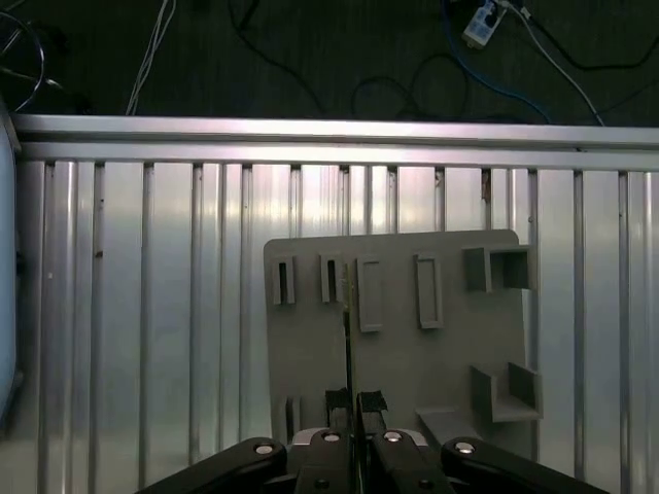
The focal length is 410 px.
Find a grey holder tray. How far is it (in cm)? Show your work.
Pixel: (438, 323)
Edges: (269, 352), (523, 342)
Apparent size = √((523 - 269)² + (352 - 342)²) = 254 px
True size ≈ 20.5 cm
Distance from the camera = focal length · true size / apparent size = 410 · 20.5 / 254 = 33.1 cm
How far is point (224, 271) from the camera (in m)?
0.33
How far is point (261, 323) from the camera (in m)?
0.33
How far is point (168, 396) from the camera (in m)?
0.33
